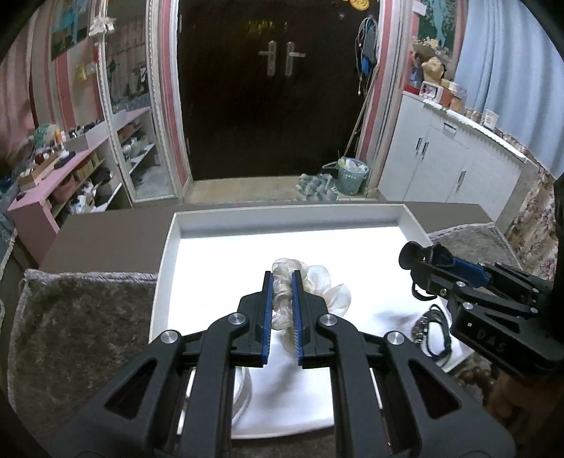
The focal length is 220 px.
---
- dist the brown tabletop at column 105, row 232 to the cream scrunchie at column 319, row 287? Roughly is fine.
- 327 mm
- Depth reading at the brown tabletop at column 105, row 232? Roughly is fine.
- 261 mm
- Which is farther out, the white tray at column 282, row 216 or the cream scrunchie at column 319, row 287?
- The white tray
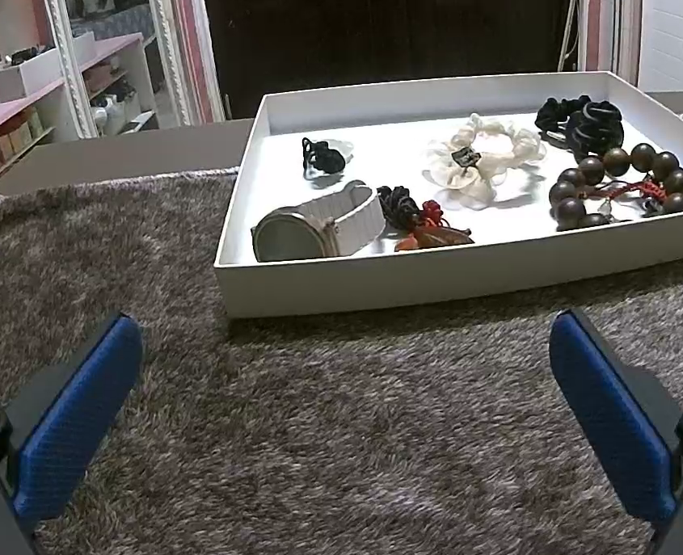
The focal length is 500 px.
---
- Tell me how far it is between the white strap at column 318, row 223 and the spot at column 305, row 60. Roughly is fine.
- 1658 mm
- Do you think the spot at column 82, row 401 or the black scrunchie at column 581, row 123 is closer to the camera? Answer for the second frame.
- The spot at column 82, row 401
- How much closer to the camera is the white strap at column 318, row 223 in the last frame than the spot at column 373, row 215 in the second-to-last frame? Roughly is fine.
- 62 mm
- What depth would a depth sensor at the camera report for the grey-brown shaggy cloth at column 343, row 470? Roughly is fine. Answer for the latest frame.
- 174 mm
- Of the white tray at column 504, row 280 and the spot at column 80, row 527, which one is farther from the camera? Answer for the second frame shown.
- The white tray at column 504, row 280
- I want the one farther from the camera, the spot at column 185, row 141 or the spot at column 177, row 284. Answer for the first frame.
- The spot at column 185, row 141
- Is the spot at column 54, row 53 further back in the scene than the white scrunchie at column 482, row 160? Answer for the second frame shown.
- Yes
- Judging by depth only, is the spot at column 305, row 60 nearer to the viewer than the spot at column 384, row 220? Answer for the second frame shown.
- No
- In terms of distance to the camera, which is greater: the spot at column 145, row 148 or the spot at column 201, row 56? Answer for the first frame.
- The spot at column 145, row 148
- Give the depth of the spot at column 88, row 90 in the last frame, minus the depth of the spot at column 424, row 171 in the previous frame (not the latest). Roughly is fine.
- 617 mm
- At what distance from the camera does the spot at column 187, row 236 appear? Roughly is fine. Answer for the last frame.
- 302 mm
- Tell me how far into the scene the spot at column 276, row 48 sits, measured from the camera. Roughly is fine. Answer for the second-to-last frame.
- 1112 mm
